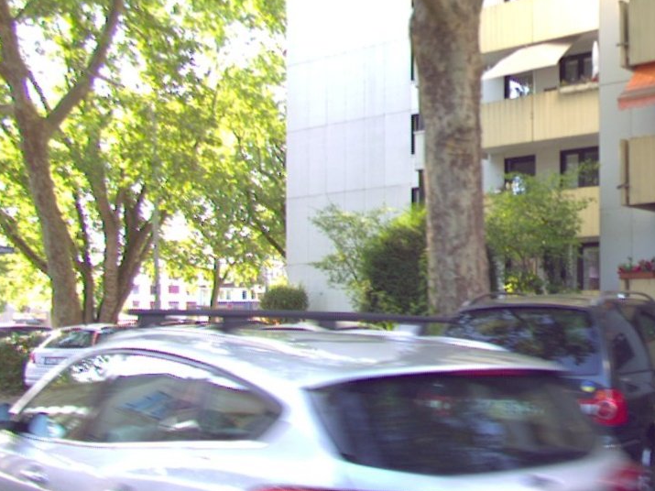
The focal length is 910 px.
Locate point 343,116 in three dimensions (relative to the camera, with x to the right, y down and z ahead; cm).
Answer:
(84, -501, 3791)

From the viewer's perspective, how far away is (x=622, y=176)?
63.6 ft

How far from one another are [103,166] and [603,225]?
26.6m

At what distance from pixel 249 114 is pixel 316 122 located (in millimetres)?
12294

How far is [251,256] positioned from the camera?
71284 millimetres

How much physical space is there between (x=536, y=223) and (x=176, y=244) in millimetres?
55447

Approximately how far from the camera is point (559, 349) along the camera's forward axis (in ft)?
8.46

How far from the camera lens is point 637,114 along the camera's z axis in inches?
756

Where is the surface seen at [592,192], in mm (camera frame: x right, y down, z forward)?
(7104, -1430, 23886)

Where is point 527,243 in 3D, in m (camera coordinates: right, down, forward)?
(4.14, -0.06, 18.67)

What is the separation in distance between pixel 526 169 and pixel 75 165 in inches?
1125

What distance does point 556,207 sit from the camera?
19.6 meters

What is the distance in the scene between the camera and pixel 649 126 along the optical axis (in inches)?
746

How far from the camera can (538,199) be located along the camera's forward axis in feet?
62.0

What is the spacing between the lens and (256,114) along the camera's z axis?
50778 mm

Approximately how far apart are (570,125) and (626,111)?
16.7 ft

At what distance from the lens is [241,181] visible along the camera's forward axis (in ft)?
184
